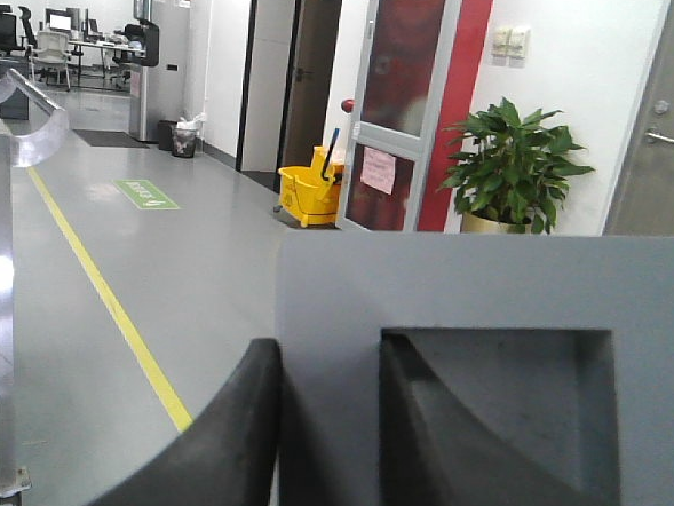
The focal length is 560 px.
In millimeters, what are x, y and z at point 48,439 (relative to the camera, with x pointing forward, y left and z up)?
(1558, 781, -503)

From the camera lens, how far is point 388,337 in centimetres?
12.1

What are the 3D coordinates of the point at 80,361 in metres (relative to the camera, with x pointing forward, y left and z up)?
(1.923, 0.862, -0.363)

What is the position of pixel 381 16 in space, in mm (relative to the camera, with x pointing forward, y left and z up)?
(3109, -247, 1308)

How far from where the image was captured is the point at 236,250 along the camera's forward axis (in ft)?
10.376

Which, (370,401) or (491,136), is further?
(491,136)

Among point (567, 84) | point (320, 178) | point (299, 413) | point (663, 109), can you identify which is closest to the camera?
point (299, 413)

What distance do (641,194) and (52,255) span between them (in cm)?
261.1

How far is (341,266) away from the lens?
0.396ft

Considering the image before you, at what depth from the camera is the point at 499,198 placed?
240.2 cm

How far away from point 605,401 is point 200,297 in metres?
2.497

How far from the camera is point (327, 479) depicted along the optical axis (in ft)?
0.380

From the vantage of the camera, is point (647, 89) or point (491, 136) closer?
point (647, 89)

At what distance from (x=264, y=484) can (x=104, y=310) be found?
237.4 cm

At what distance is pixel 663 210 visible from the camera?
2.242 metres

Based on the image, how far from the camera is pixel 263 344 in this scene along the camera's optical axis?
0.115 m

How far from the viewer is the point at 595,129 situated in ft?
7.851

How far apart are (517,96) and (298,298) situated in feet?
9.179

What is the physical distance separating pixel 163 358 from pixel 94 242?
3.976ft

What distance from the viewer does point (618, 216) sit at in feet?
7.801

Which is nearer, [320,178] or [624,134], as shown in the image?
[624,134]

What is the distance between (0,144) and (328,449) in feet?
3.577

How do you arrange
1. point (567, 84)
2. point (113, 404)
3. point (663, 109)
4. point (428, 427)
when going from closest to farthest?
1. point (428, 427)
2. point (113, 404)
3. point (663, 109)
4. point (567, 84)
